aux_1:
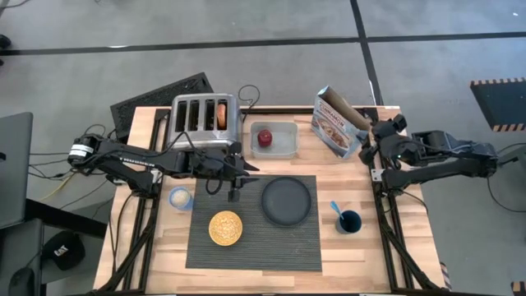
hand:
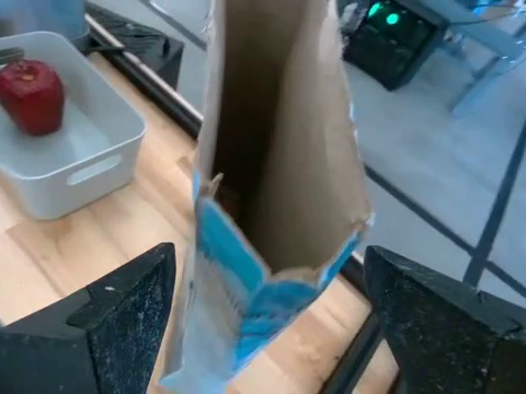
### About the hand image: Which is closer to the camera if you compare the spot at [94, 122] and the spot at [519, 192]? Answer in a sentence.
Pretty sure it's the spot at [94, 122].

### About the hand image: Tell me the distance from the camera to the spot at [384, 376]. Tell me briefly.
0.35 metres from the camera.

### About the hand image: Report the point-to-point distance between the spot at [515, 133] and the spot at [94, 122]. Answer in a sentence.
That's roughly 3.30 metres.

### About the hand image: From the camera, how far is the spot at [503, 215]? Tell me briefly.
Around 2.16 metres.

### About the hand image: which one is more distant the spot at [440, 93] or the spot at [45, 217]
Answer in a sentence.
That would be the spot at [440, 93].

